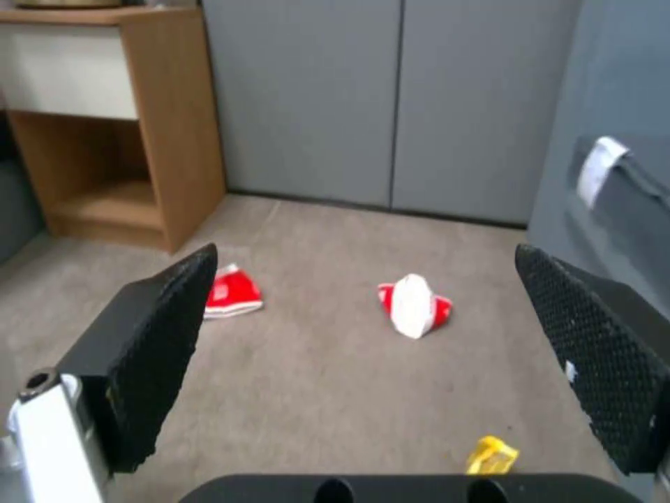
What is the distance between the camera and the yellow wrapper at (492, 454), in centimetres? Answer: About 50.4 centimetres.
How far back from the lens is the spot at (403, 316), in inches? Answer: 27.2 inches, roughly.
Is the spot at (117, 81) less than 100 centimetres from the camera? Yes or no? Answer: Yes.
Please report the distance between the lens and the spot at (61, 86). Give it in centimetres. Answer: The camera is 72.2 centimetres from the spot at (61, 86).
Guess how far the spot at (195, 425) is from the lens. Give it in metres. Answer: Approximately 0.542 metres.
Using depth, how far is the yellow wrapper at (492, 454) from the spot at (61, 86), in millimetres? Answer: Close to 978 millimetres.
